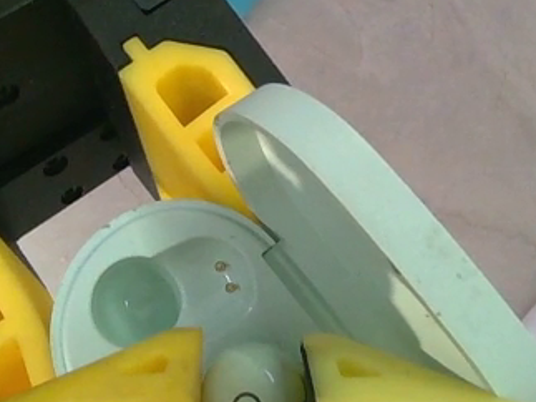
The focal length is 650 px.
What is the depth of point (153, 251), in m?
0.104
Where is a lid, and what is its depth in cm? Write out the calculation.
Position in the image: (279, 155)
Opposite edges: (231, 106), (475, 383)
Apparent size = √((475 − 231)² + (383 − 106)²) = 369 px
True size ≈ 4.3 cm
Distance = focal length × true size / apparent size = 650 × 4.3 / 369 = 7.6 cm
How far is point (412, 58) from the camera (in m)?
0.465
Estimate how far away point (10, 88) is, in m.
0.137
